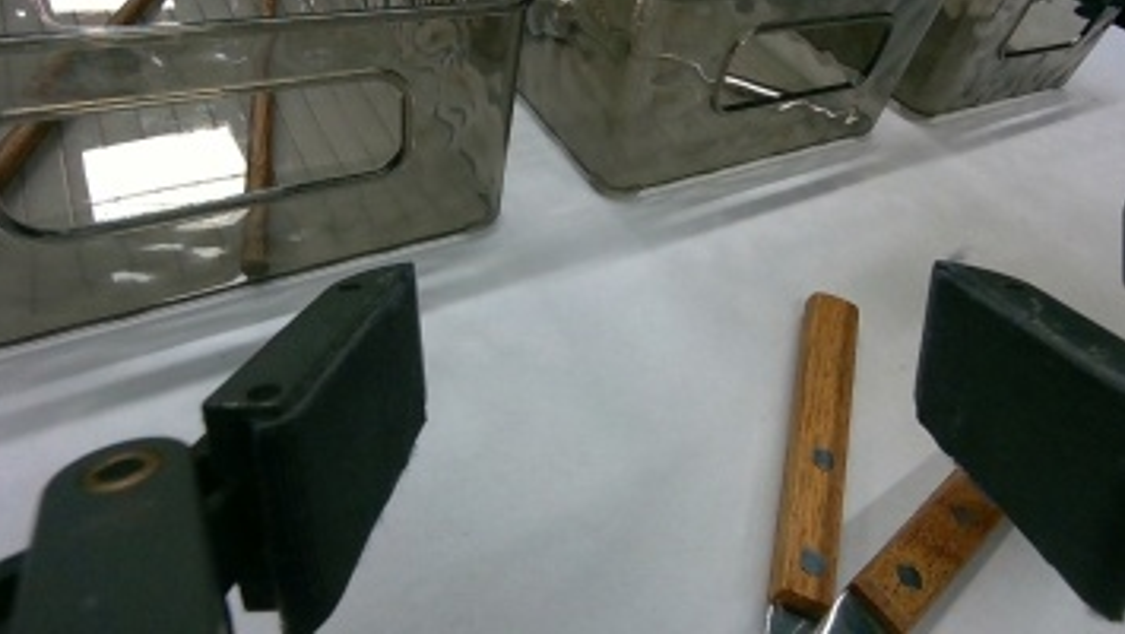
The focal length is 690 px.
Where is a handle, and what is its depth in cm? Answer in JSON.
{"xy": [803, 588], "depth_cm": 14.6}
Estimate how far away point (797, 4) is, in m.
0.220
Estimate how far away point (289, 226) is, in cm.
17.6
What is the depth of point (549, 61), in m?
0.248
